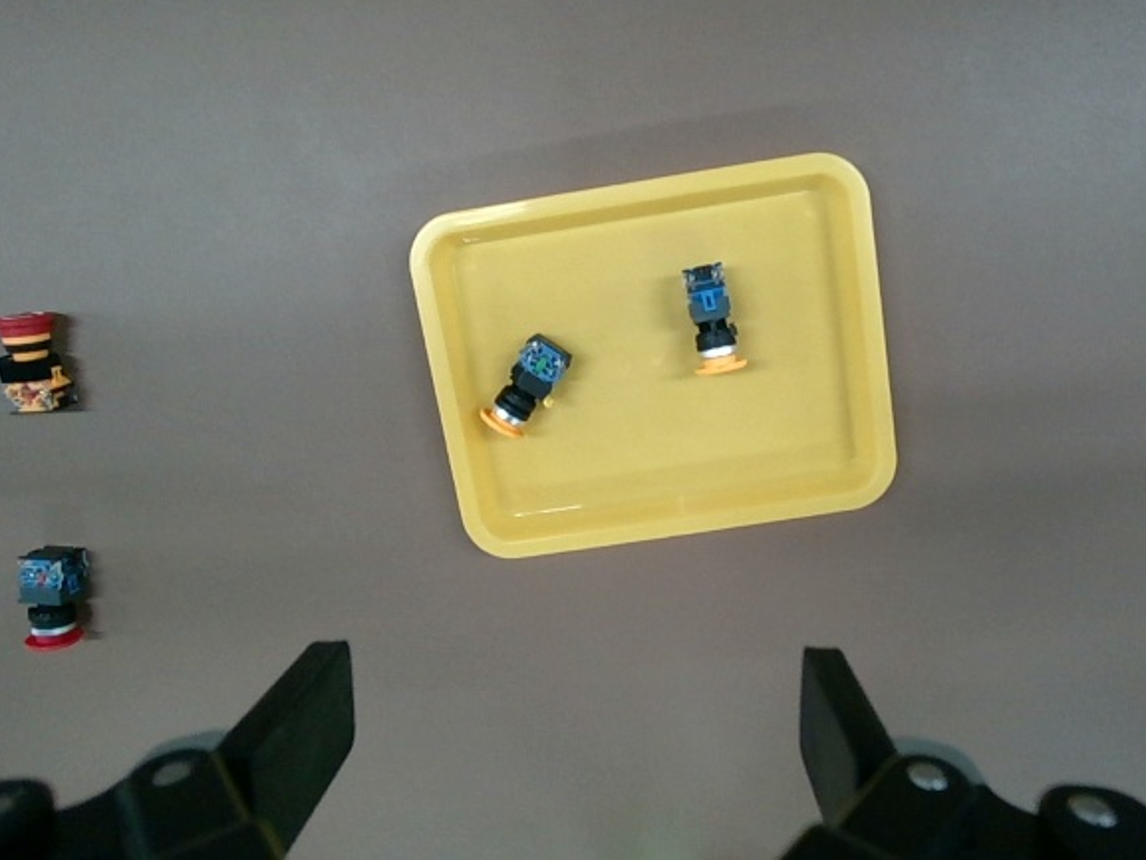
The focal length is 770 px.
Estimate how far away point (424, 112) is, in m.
0.564
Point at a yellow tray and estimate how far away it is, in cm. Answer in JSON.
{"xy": [646, 451], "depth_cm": 60.5}
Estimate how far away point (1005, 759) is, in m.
0.643
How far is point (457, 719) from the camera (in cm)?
65.0
